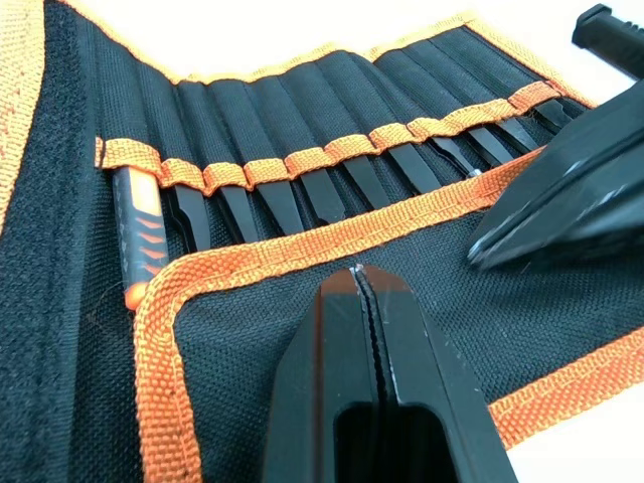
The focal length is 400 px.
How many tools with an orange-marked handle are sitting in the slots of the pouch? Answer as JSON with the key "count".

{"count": 1}

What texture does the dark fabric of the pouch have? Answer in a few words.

A coarse woven texture

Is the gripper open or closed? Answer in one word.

Open

Depth-wise, the slim black pointed metal tweezers located at [324, 197] or pixel [289, 364]: which comes first?

pixel [289, 364]

